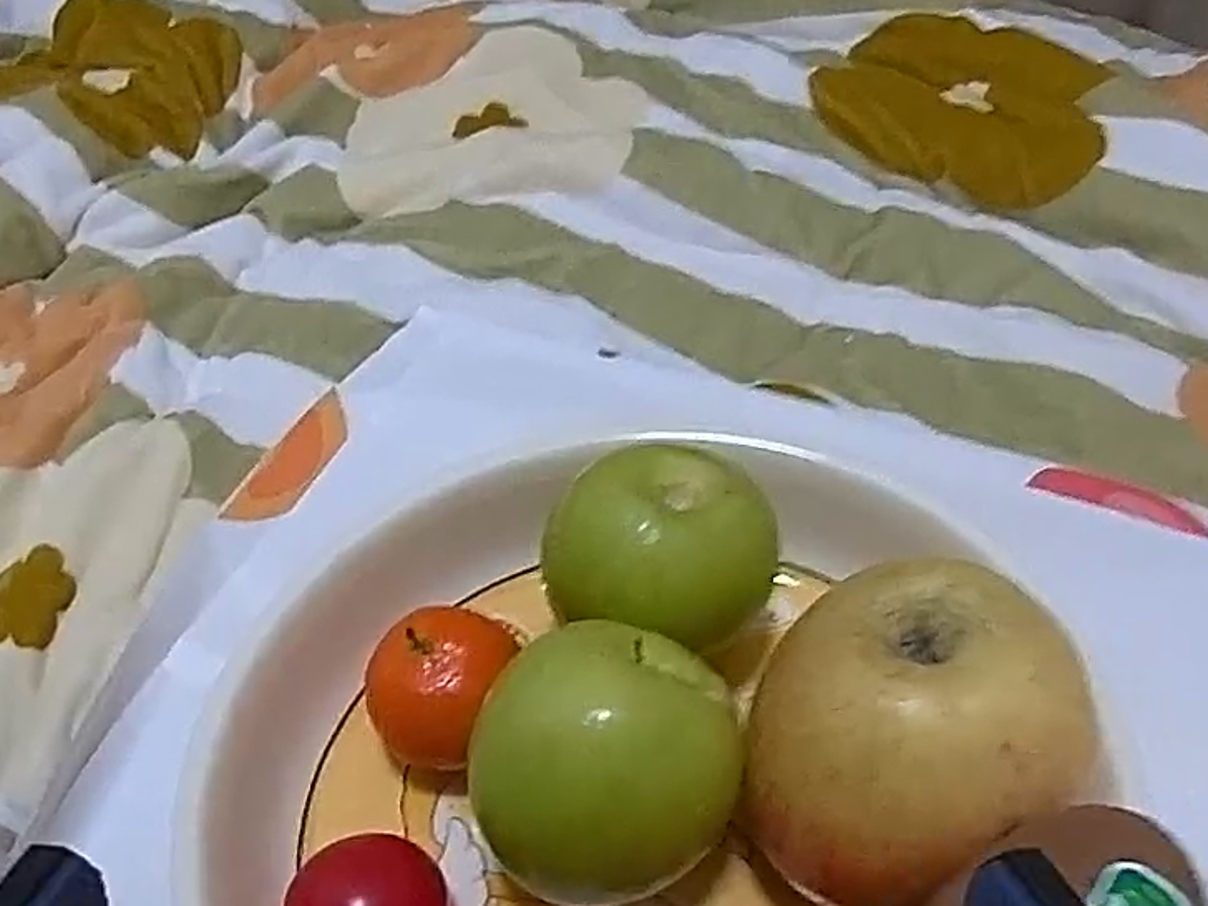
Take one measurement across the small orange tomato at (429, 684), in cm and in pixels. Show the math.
Real size ≈ 3.6 cm
Edges: (395, 756), (466, 609)
Apparent size = √((466 − 395)² + (756 − 609)²) = 163 px
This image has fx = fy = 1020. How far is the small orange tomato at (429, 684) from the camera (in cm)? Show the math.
Depth = focal length × real size ÷ apparent size = 1020 × 3.6 ÷ 163 = 22.5 cm
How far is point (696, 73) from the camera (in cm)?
79.1
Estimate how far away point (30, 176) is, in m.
0.76
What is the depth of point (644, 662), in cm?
18.7
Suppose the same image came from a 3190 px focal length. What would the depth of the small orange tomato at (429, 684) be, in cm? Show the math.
Depth = focal length × real size ÷ apparent size = 3190 × 3.6 ÷ 163 = 70.5 cm
